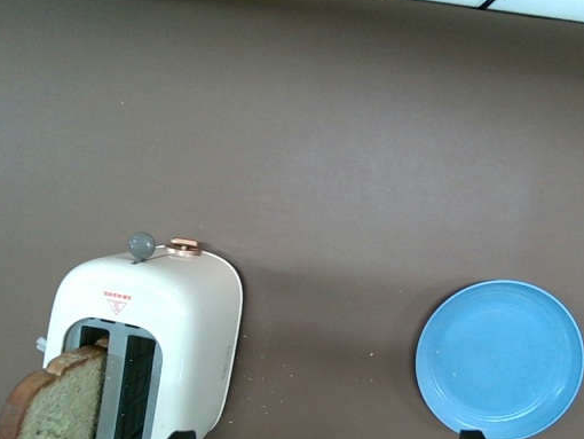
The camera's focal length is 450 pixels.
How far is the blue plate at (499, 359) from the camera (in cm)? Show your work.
Actual size ≈ 19.9 cm
Edge pixels: (420, 337), (581, 382)
Size in pixels = √((581 − 420)² + (382 − 337)²) = 167 px
Distance = focal length × actual size ÷ size in pixels = 450 × 19.9 ÷ 167 = 53.6 cm
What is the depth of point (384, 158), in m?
0.520
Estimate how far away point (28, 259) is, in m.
0.538
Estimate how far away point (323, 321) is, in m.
0.542
